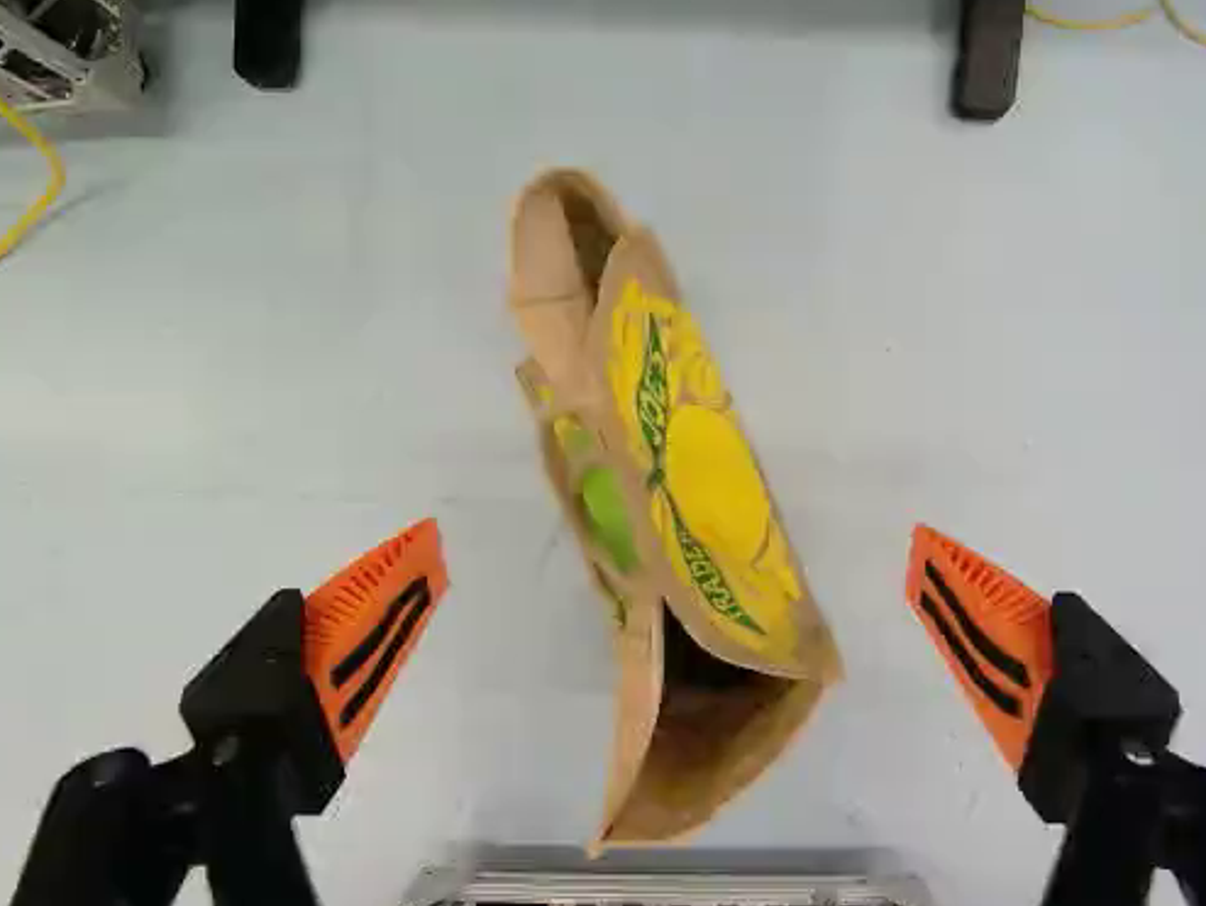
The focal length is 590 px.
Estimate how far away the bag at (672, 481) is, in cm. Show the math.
Real span ≈ 40.8 cm
Opposite edges: (631, 223), (724, 802)
Span in the image = sqrt((724 - 631)^2 + (802 - 223)^2) = 586 px
Distance from the camera = focal length * real span / span in the image = 590 * 40.8 / 586 = 41.1 cm
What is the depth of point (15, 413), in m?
0.716
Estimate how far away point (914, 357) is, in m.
0.717
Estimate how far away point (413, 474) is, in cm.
71.2
